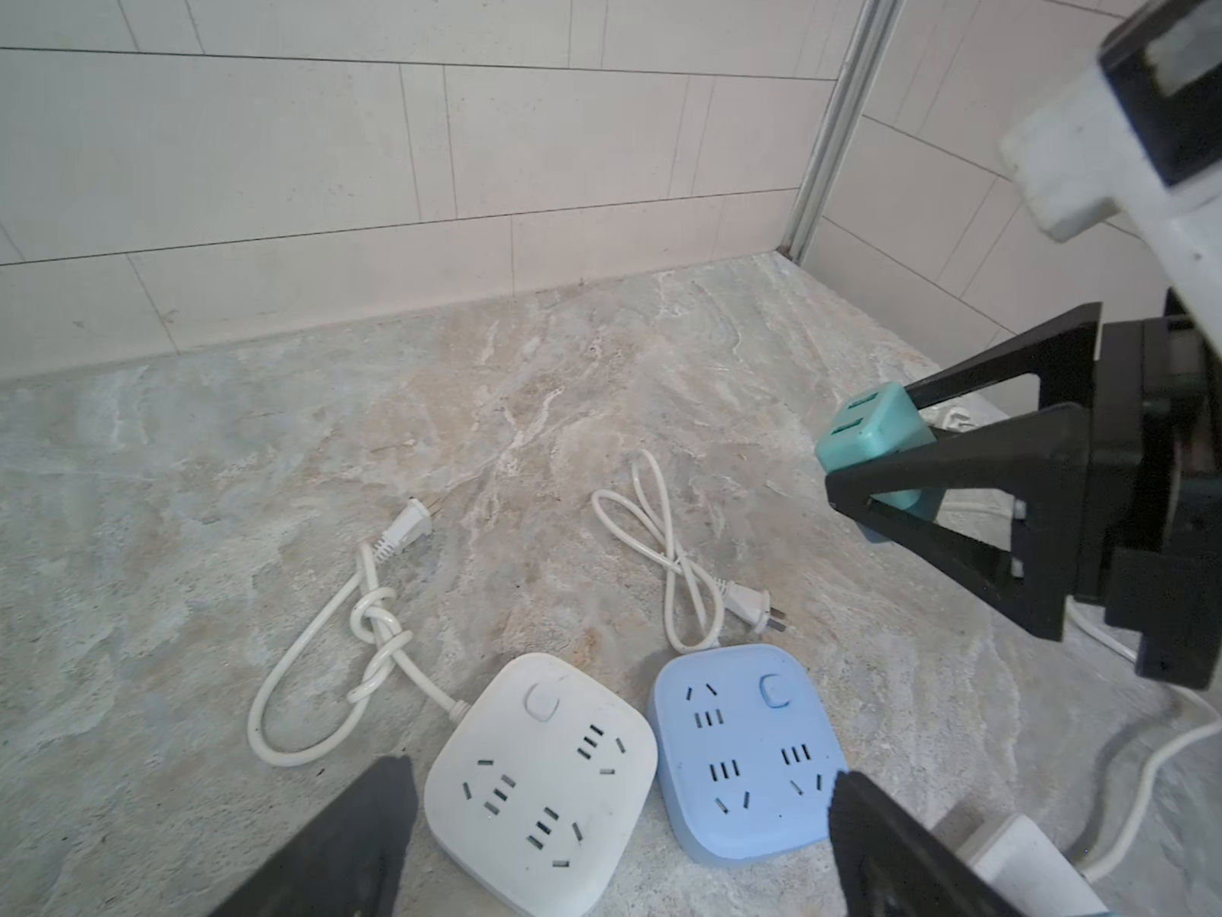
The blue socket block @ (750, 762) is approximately 102 mm in width.
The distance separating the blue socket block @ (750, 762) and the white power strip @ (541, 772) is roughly 108 mm.
